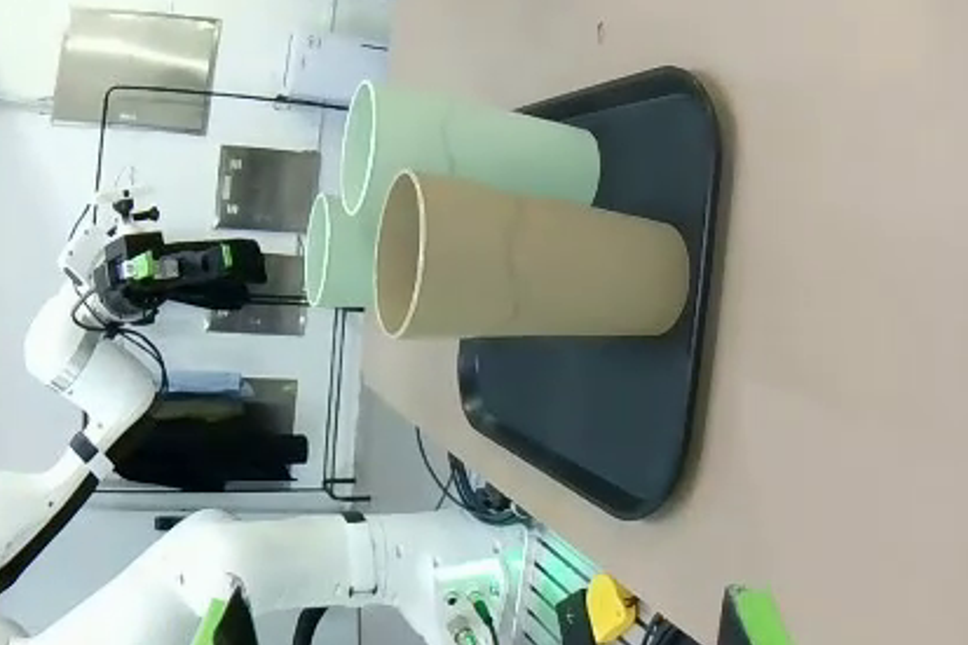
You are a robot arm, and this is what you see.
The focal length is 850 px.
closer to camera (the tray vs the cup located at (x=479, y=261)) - the cup
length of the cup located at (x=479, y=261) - 0.169 meters
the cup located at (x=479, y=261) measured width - 0.069 meters
